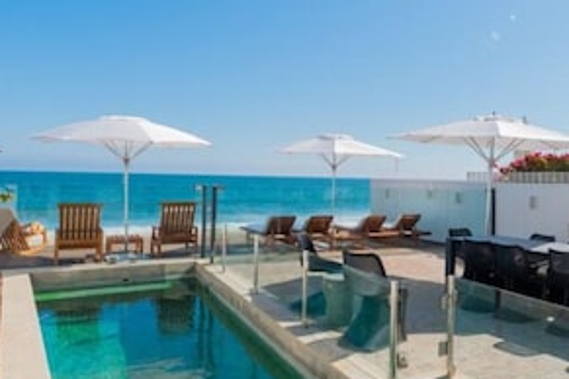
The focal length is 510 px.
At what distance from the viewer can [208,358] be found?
6576 millimetres

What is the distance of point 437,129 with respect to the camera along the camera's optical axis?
29.3ft

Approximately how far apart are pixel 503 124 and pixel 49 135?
850 centimetres

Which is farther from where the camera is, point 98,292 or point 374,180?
point 374,180

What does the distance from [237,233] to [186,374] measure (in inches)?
251

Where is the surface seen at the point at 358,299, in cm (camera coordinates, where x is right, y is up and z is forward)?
(78, -111, 517)

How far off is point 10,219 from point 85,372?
5.86 meters

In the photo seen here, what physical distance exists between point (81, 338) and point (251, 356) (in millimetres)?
2449

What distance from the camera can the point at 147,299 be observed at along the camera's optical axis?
9.17 metres

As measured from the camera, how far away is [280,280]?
22.8ft

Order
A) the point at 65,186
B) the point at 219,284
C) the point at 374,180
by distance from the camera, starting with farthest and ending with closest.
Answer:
the point at 65,186
the point at 374,180
the point at 219,284

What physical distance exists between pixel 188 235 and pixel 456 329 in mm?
7510

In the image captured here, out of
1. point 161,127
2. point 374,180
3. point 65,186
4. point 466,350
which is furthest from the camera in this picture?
point 65,186

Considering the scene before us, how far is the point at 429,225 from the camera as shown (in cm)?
1399

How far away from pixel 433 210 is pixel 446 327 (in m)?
9.68

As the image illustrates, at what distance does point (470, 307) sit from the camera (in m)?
4.66

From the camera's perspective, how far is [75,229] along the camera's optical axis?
1048cm

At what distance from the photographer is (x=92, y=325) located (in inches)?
314

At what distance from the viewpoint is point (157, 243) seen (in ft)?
36.7

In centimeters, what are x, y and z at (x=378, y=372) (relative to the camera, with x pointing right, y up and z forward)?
(87, -164, 459)

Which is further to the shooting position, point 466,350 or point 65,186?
point 65,186

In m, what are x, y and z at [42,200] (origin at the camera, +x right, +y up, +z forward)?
(-19.45, -0.79, 46.53)
